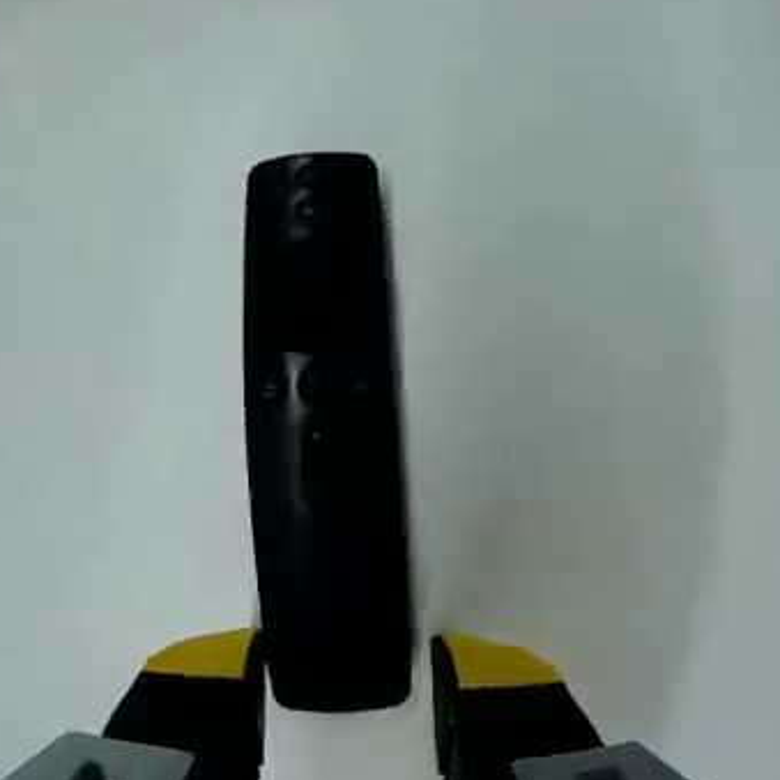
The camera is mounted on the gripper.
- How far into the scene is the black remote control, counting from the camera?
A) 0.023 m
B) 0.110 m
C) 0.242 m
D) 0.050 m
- B)
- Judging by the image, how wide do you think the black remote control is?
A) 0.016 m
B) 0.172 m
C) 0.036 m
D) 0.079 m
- C)
